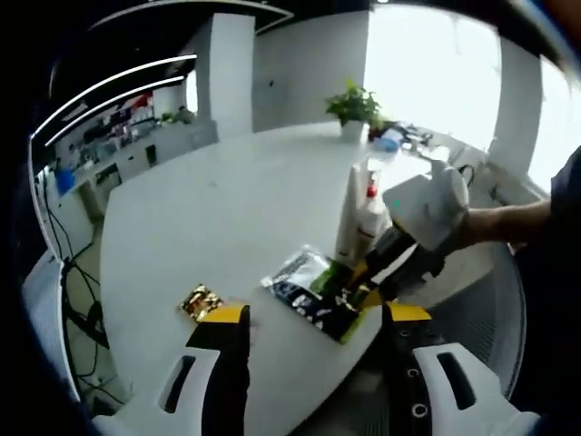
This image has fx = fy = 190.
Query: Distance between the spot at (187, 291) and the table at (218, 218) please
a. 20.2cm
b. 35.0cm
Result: a
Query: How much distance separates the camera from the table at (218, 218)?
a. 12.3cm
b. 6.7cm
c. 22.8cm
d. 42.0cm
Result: d
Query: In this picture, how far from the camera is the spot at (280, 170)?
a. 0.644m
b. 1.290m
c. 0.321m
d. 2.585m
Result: a
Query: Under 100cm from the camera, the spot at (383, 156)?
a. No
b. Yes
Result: b
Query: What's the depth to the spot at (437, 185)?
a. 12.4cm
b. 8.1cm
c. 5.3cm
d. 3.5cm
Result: a
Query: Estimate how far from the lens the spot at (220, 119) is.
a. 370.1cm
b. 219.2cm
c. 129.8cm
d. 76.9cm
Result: b
